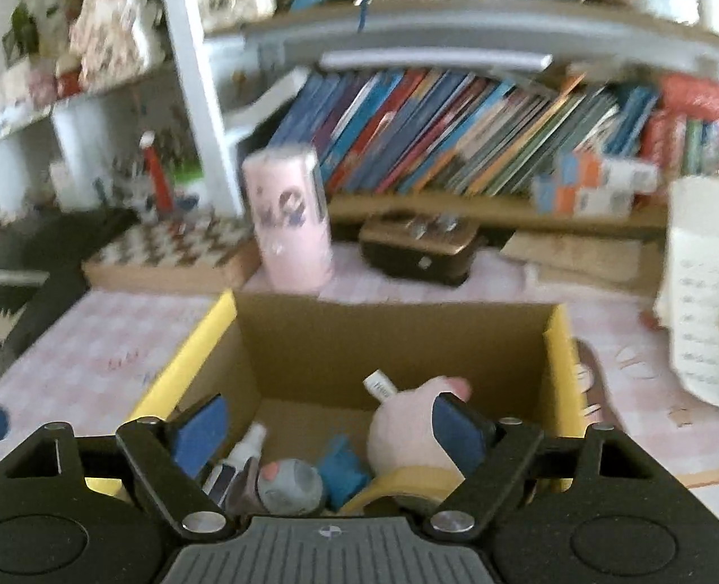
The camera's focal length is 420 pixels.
For this image, determine the depth of pixel x=614, y=409. Measure in m. Just the number.
0.308
Less than 0.49 meters between the lens and pixel x=419, y=339? Yes or no?
Yes.
Need depth of pixel x=83, y=170 from the camera. Measure in m. Just the number.
0.749
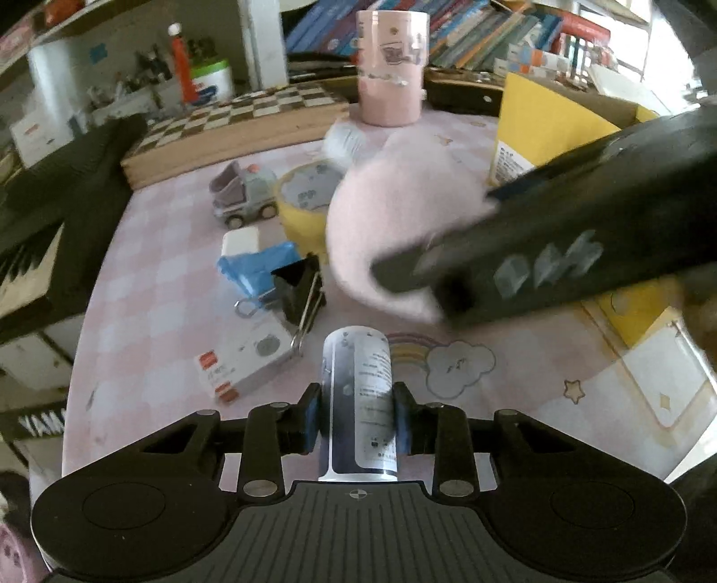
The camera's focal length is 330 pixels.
For this image, determine the depth of pixel x=127, y=422. Measure in m. Just the number.
0.159
Less than 0.1 meters between the lens and pixel x=552, y=114? Yes or no?
No.
Need depth of pixel x=408, y=61 from the camera. Measure in m. Just the number.
0.325
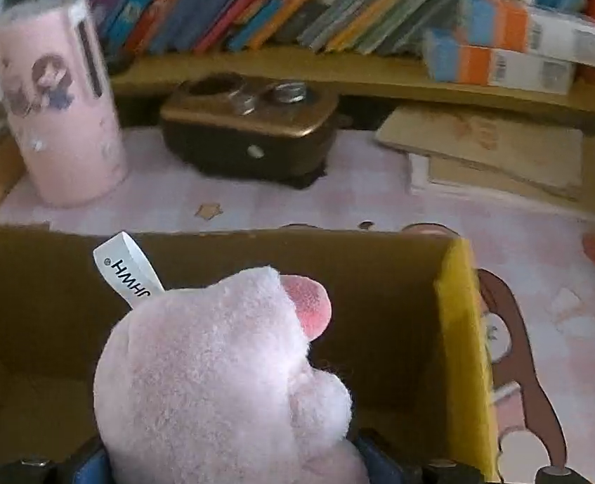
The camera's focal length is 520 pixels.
For this image, determine the depth of pixel x=435, y=63. Measure in m. Just the number.
0.479
Less than 0.13 meters between the lens and pixel x=76, y=297? Yes or no?
No.
Need depth of pixel x=509, y=42 from the camera. Measure in m. Just the number.
0.443
